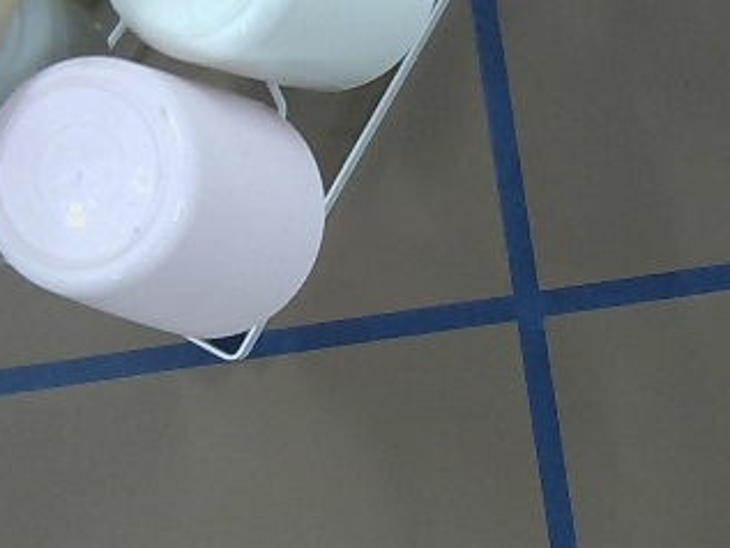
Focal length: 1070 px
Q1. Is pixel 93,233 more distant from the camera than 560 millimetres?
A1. No.

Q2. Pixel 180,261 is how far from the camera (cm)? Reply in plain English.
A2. In camera coordinates, pixel 180,261 has a depth of 26.2 centimetres.

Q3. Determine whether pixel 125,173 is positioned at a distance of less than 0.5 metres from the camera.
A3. Yes.

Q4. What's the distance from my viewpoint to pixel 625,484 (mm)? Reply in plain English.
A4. Looking through the camera, pixel 625,484 is about 395 millimetres away.

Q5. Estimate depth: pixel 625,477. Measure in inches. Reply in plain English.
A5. The z-distance from the camera to pixel 625,477 is 15.6 inches.

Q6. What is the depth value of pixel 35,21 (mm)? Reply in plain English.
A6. Pixel 35,21 sits 274 millimetres from the camera.

